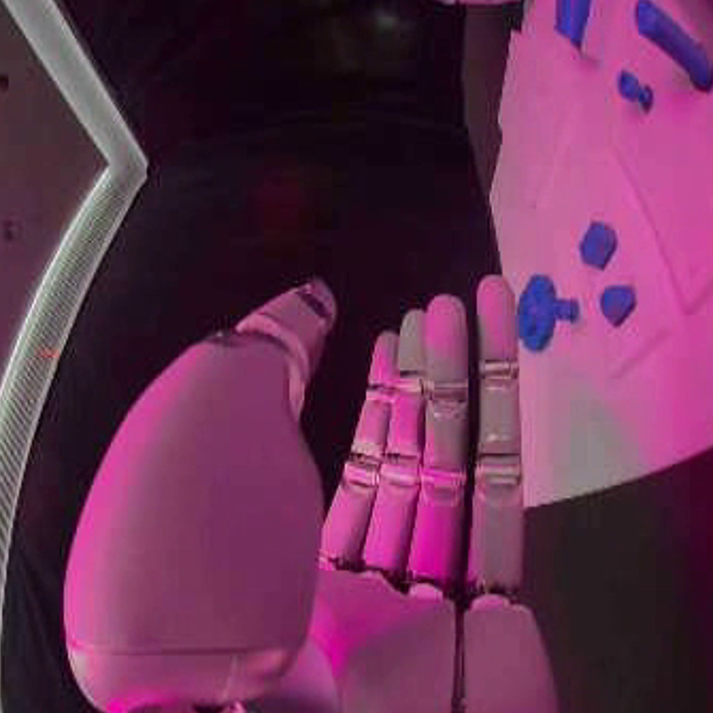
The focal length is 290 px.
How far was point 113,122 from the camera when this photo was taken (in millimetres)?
1348

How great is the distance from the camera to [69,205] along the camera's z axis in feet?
3.82

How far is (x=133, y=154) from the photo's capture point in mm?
1490

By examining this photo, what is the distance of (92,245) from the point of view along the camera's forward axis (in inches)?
50.38

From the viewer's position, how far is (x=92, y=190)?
128.7 cm

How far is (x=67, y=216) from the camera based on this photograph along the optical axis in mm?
1153

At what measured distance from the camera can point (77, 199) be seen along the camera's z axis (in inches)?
47.57

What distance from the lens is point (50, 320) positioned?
1.05 metres
